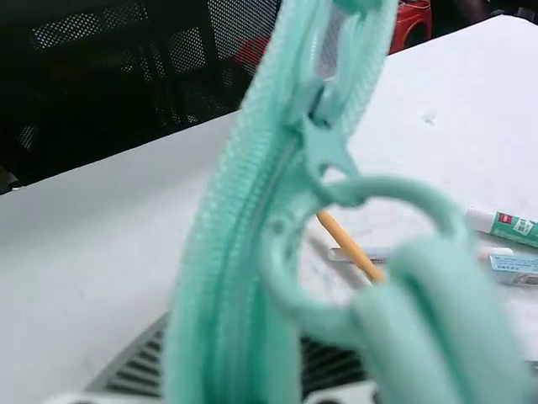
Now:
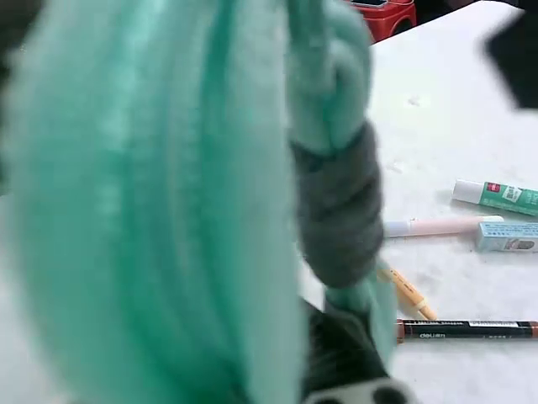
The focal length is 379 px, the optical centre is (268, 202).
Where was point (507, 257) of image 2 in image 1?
[515, 291]
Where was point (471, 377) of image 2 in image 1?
out of view
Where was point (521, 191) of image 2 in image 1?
[533, 224]
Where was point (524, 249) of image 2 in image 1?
[532, 284]
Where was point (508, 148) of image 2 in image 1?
[522, 176]
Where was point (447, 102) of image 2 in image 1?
[462, 121]
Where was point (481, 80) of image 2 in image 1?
[497, 100]
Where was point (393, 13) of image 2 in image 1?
[409, 16]
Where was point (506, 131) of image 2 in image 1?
[520, 157]
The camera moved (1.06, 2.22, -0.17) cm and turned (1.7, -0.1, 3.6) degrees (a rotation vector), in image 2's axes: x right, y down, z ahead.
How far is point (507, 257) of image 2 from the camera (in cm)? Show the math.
Match in image 1: (515, 291)
Lens distortion: small
With the camera's turn undone = (515, 291) rotated by (-1.7, 0.1, -3.6) degrees = (523, 287)
Parallax in y = 287 - 257 = 30 px
Pixels from centre = 287 - 202 = 85 px
Depth = (focal length * move down - pixels from centre * move ahead) / parallax = (379 * 2.22 - 85 * (-0.17)) / 30 = (841.38 - (-14.45)) / 30 = 855.83 / 30 = 28.5 cm
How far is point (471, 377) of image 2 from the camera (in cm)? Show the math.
Match in image 1: out of view, so can't triangulate
Depth by eye ≈ 22.2 cm
